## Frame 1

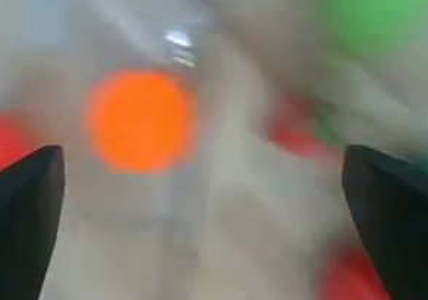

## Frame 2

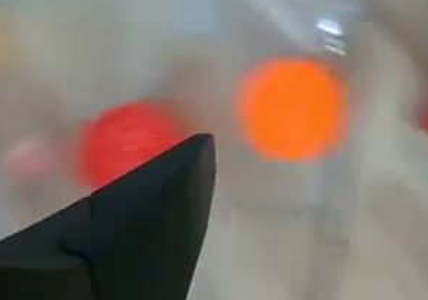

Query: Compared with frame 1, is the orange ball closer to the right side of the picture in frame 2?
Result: yes
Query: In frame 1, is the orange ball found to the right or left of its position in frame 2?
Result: left
